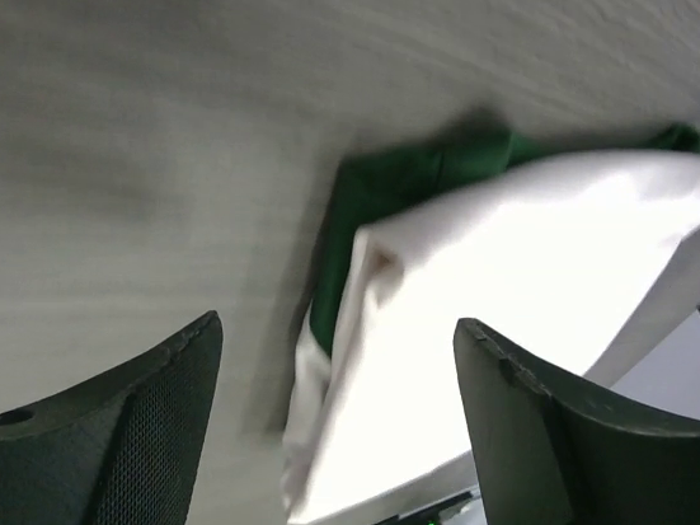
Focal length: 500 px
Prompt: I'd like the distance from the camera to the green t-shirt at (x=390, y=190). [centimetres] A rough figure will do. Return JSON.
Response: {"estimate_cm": 19}

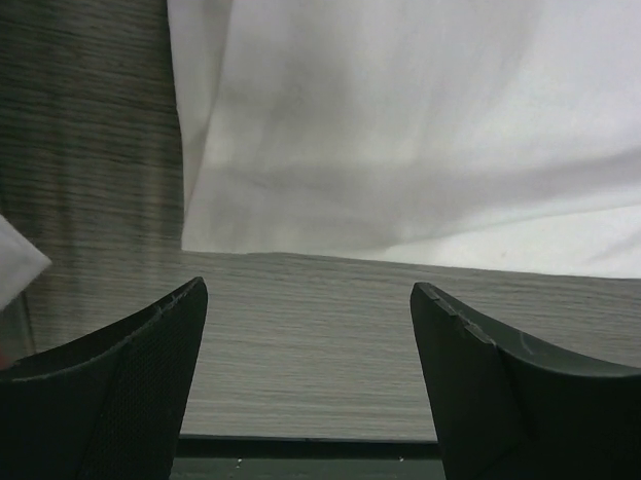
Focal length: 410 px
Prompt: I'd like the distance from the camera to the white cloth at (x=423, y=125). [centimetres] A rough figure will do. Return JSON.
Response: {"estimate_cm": 16}

